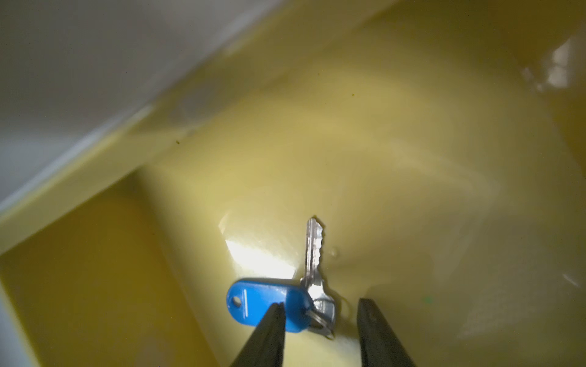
What distance separates the spot at pixel (445, 292) from the camera?
Options: 9cm | 17cm | 4cm

9cm

Camera-to-spot at pixel (498, 146) range?
Options: 1cm | 4cm | 8cm | 2cm

8cm

Find the distance between the spot at pixel (306, 172) and the spot at pixel (498, 146).
Options: 2cm | 8cm | 1cm | 4cm

8cm

So how far is the spot at pixel (260, 237) from the spot at pixel (452, 195)?
Options: 9cm | 6cm | 13cm | 19cm

9cm

Distance of the spot at pixel (306, 172) from the lens?
Options: 10cm | 5cm

10cm

Would you say the spot at pixel (452, 195) lies more than 4.3cm from where the camera is?
Options: Yes | No

Yes

